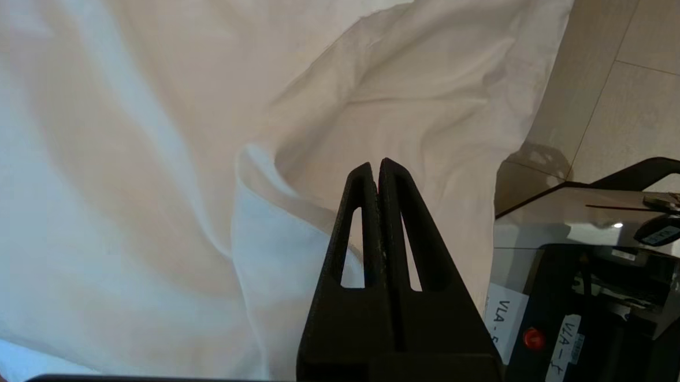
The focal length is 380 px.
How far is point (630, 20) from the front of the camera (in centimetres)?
72.5

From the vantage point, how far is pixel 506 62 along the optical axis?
36.3 cm

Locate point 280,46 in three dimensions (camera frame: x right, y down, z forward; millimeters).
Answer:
(-37, -92, 238)

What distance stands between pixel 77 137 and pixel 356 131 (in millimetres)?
165

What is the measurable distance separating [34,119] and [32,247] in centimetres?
6.5

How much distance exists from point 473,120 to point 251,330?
0.898ft

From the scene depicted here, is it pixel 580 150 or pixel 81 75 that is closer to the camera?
pixel 81 75

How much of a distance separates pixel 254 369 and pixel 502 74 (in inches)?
13.46

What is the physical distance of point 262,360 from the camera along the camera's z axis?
13.8 cm

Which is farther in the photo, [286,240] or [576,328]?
[576,328]

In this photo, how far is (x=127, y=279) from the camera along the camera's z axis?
16.0 cm

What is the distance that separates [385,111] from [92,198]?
0.670 feet

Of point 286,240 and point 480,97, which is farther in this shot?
point 480,97

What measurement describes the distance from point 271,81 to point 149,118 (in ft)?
0.226

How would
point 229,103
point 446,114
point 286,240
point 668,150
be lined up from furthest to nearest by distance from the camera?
1. point 668,150
2. point 446,114
3. point 229,103
4. point 286,240

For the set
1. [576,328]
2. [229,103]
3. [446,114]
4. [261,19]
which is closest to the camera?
[229,103]

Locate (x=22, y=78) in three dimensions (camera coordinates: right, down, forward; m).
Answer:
(-0.169, -0.060, 0.200)

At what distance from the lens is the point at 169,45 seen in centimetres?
21.7

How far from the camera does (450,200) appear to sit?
27.5 centimetres

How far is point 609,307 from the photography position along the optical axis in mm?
518

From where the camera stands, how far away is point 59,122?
18.8 centimetres

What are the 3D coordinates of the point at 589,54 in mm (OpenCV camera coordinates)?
(499, -273, 735)

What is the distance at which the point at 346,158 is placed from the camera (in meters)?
0.251
